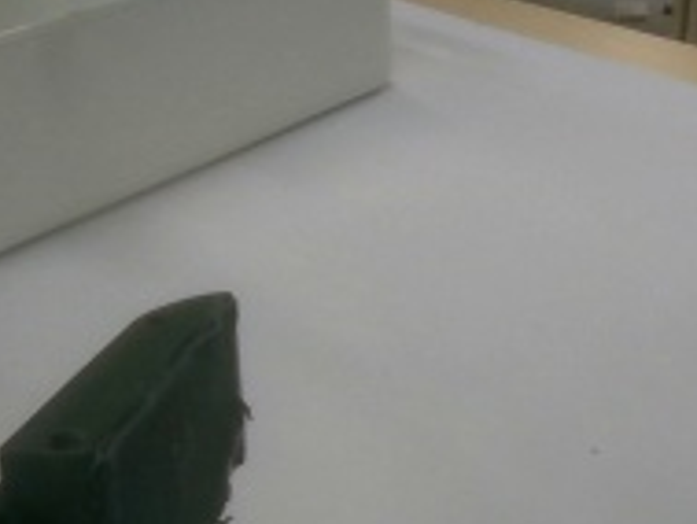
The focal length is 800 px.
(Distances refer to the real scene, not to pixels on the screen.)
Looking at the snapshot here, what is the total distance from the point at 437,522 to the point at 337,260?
0.457 feet

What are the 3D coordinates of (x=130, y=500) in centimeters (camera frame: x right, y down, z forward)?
(-1.9, 2.1, 7.1)

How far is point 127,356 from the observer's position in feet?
0.278

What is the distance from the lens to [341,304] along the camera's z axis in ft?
1.043

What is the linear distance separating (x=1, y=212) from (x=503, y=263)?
8.52 inches

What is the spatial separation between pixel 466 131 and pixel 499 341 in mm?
166

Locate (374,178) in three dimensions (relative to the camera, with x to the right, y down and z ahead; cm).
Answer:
(1.4, -4.0, 39.2)

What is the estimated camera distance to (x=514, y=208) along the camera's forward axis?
0.357 m

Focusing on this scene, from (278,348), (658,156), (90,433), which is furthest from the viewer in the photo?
(658,156)

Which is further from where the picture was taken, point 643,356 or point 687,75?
point 687,75

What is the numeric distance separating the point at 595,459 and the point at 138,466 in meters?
0.193

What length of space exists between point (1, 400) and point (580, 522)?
0.206m

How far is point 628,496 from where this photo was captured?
223 millimetres

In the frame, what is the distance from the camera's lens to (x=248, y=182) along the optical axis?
40.3 cm

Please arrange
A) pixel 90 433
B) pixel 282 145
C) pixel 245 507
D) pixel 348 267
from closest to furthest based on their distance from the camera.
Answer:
pixel 90 433 < pixel 245 507 < pixel 348 267 < pixel 282 145

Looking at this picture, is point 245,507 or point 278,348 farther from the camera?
point 278,348

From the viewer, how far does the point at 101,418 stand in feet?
0.238

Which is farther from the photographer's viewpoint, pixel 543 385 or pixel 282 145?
pixel 282 145

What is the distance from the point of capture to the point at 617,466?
0.233 metres

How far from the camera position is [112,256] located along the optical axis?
0.366 meters

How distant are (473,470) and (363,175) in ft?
0.621

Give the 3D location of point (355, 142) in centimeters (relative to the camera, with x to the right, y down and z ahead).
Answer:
(0.6, -6.2, 42.4)

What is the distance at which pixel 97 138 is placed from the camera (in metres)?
0.375
